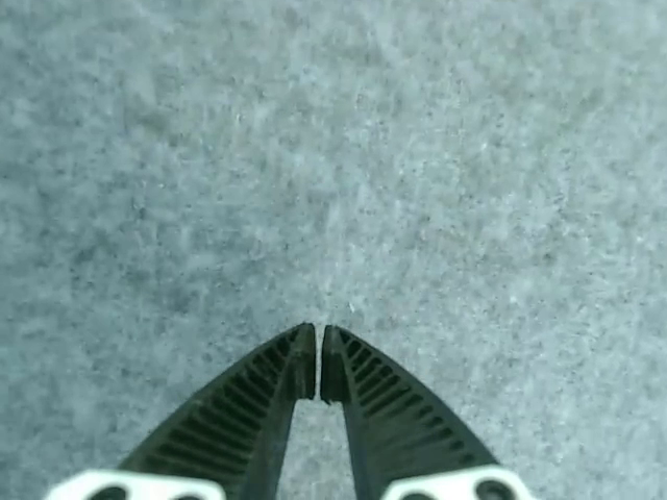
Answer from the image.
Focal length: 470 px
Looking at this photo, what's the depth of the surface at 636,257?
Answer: About 15.3 cm from the camera.
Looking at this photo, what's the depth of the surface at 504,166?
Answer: About 14.9 cm from the camera.
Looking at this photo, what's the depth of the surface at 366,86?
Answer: About 14.5 cm from the camera.
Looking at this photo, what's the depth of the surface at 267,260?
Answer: About 13.4 cm from the camera.
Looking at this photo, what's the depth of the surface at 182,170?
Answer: About 13.4 cm from the camera.
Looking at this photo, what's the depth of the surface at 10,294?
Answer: About 12.4 cm from the camera.
